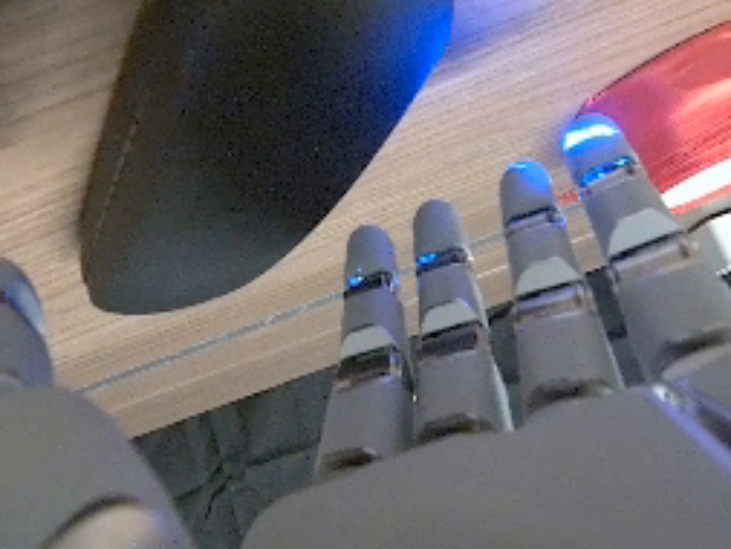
Quick one: depth of the case near [255, 88]? Answer in a sentence.

The picture puts the case near [255, 88] at a depth of 13.7 centimetres.

Quick one: depth of the surface at [189, 492]? Answer in a sentence.

The picture puts the surface at [189, 492] at a depth of 72.6 centimetres.

Quick one: depth of the surface at [651, 53]? Answer in a sentence.

The picture puts the surface at [651, 53] at a depth of 27.3 centimetres.

Quick one: depth of the surface at [296, 41]? Answer in a sentence.

The picture puts the surface at [296, 41] at a depth of 13.0 centimetres.

